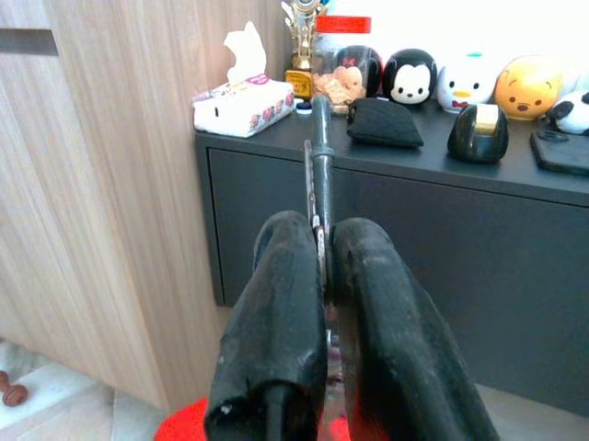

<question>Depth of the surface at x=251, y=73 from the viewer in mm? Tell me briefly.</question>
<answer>Somewhere near 568 mm.</answer>
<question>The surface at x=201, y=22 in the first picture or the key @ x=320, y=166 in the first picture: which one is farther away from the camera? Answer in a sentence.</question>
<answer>I think the surface at x=201, y=22 in the first picture.</answer>
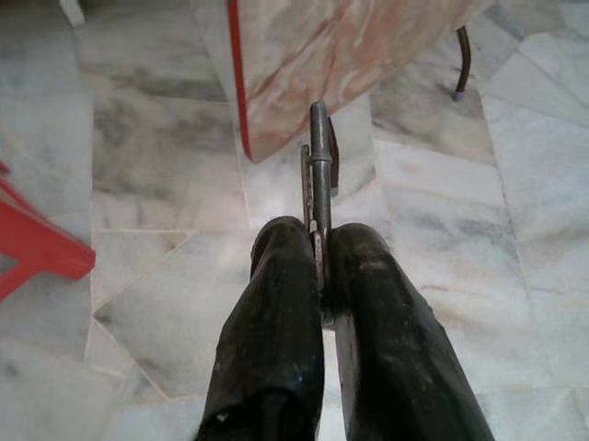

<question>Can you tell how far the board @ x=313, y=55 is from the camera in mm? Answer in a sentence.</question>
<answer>I'd estimate 437 mm.</answer>
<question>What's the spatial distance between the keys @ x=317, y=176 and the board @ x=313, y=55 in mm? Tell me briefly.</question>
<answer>roughly 378 mm</answer>
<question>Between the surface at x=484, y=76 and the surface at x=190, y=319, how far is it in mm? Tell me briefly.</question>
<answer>Straight line: 962 mm.</answer>
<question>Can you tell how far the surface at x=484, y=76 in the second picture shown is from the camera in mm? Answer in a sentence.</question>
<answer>I'd estimate 998 mm.</answer>
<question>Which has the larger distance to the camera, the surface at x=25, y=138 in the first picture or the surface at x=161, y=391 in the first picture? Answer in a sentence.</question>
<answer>That's the surface at x=161, y=391 in the first picture.</answer>
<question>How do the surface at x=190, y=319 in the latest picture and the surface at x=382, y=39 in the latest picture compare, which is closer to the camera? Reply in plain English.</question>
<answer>The surface at x=382, y=39 in the latest picture, by the look of it.</answer>
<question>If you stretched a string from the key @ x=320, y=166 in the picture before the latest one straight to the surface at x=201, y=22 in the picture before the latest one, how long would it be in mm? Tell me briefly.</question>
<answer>~513 mm</answer>
